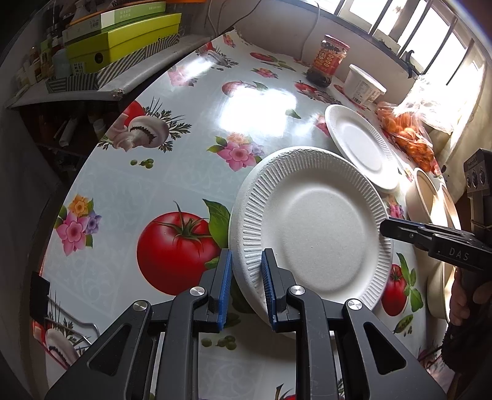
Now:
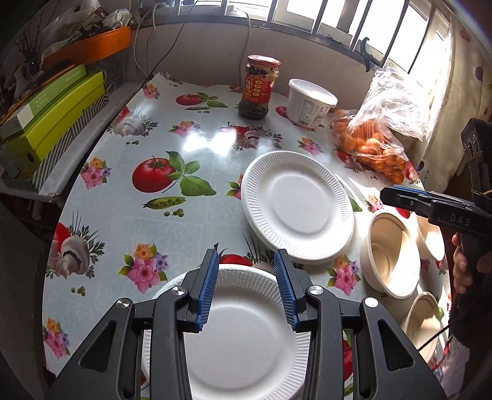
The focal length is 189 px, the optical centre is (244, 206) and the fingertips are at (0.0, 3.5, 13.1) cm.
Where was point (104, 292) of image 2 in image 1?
[182, 166]
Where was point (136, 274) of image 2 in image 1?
[228, 153]
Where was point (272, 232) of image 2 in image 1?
[349, 155]
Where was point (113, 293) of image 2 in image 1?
[195, 168]
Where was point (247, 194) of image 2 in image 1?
[330, 124]
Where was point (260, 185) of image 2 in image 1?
[336, 123]
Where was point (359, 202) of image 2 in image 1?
[400, 168]
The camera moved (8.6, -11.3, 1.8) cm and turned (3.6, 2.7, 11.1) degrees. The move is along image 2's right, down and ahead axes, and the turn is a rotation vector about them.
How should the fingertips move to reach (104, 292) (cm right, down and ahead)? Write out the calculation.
Match in image 1: (182, 166)
Lens distortion: too large to triangulate
Depth by eye ≈ 15.4 cm
Right of the camera ≈ -15.9 cm
Down from the camera ≈ 9.7 cm
Offset = (right, down, depth) − fingertips = (-15.9, 9.7, 15.4) − (0.0, 3.5, 13.1) = (-15.9, 6.2, 2.3) cm
Between the fingers? no
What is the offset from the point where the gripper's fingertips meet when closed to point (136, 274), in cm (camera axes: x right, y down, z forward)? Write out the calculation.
Match in image 1: (228, 153)
Lens distortion: too large to triangulate
Depth by eye ≈ 17.6 cm
Right of the camera ≈ -12.1 cm
Down from the camera ≈ 7.6 cm
Offset = (right, down, depth) − fingertips = (-12.1, 7.6, 17.6) − (0.0, 3.5, 13.1) = (-12.1, 4.1, 4.5) cm
Between the fingers? no
